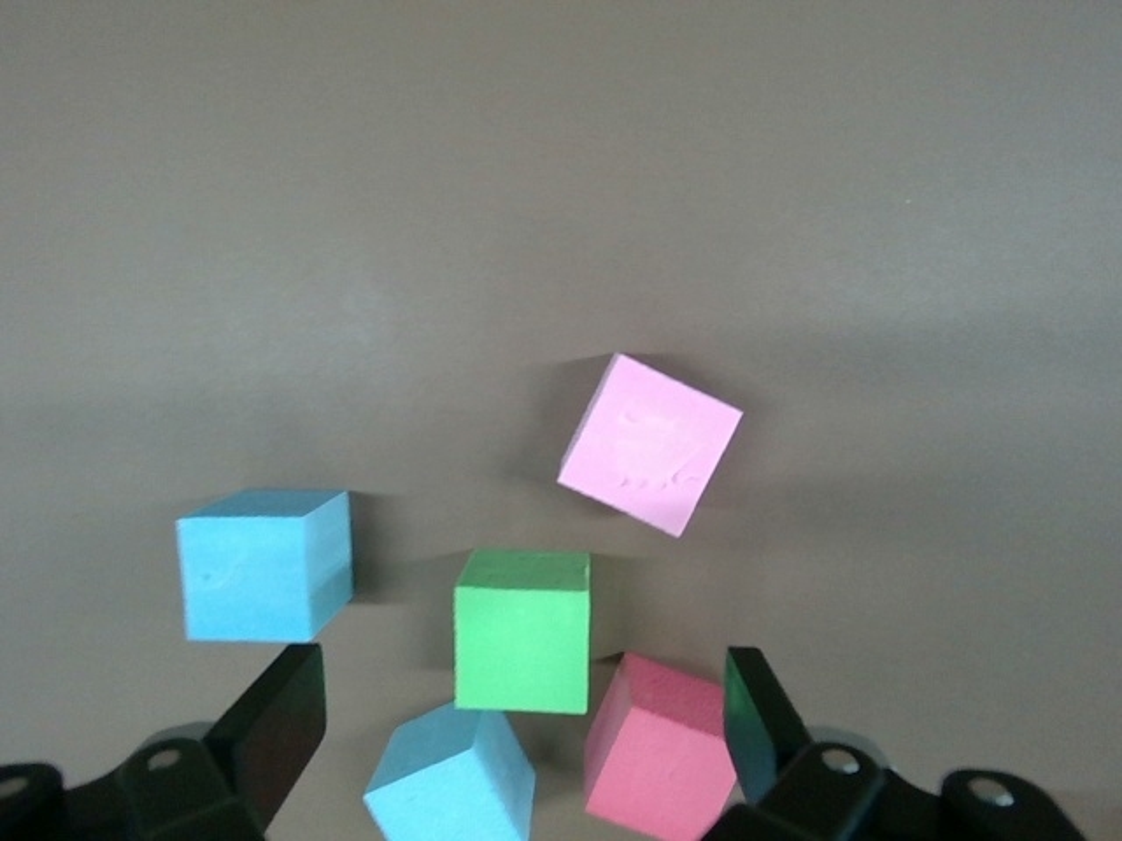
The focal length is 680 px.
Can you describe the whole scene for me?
A camera looks down on a plain gray surface with five cube-like blocks on it: two light blue, one green, one pale pink and one deeper pink. The two black fingers of a gripper reach in from the bottom corners. The upper part of the surface is empty, and soft shadows fall around the blocks.

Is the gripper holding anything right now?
No, its fingers are open and nothing is gripped between them.

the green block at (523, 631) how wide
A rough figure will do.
about 63 mm

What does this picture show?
Five colored blocks, two blue, one green and two in shades of pink, sit on a plain gray surface in front of a black gripper.

